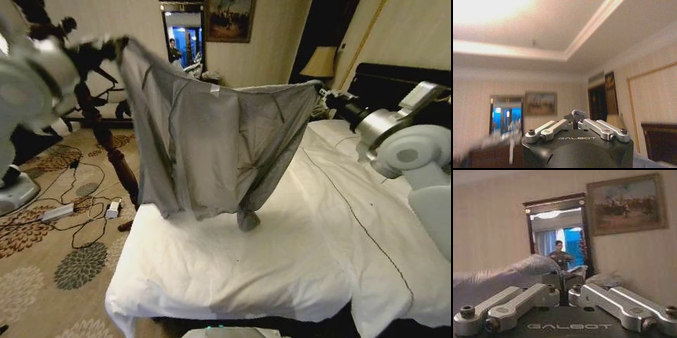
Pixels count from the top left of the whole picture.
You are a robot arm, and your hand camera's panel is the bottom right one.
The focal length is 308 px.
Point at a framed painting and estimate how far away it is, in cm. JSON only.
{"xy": [627, 204], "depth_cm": 348.1}
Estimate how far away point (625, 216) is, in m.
3.472
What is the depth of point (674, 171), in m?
3.383
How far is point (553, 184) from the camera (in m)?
3.757
